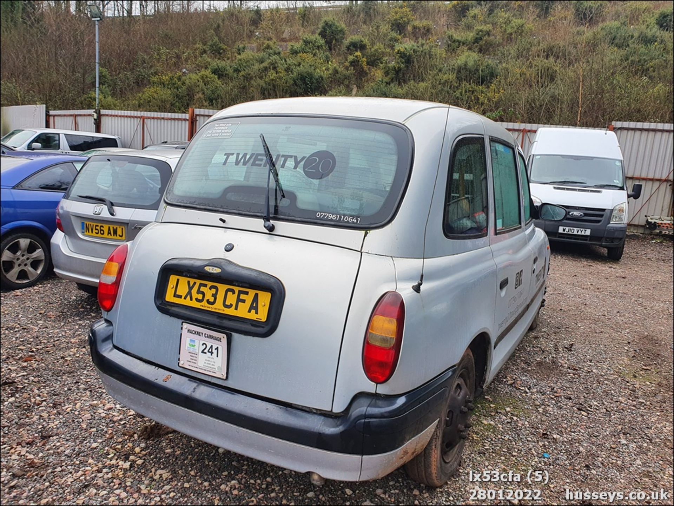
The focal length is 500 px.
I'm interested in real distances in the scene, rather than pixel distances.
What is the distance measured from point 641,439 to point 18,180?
227 inches

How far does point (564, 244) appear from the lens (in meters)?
10.2

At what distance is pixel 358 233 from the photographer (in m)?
2.11

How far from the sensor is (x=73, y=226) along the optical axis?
4691mm

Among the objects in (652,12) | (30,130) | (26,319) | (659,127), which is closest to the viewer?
(30,130)

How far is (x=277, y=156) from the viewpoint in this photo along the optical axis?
7.92 feet

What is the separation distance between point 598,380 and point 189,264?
358 centimetres

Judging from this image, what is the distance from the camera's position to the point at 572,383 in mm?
4051

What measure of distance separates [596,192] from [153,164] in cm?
771

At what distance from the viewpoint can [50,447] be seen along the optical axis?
268 centimetres

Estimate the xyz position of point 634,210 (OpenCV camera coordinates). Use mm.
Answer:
(7366, -1042, 12305)

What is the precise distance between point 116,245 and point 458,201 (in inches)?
129

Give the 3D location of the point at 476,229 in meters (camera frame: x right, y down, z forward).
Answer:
(0.76, -0.13, 2.70)

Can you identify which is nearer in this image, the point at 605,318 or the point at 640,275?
the point at 605,318

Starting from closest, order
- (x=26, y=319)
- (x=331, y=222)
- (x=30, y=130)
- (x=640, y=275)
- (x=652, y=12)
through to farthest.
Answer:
1. (x=30, y=130)
2. (x=331, y=222)
3. (x=26, y=319)
4. (x=640, y=275)
5. (x=652, y=12)

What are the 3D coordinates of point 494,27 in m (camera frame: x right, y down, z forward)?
(8.05, -11.52, 25.44)

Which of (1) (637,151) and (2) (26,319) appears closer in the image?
(2) (26,319)

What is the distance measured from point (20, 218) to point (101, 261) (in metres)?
1.67

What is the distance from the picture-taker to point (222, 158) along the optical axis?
2592 millimetres

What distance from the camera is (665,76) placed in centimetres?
1716

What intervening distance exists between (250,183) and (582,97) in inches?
611

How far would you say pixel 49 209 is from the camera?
568 cm
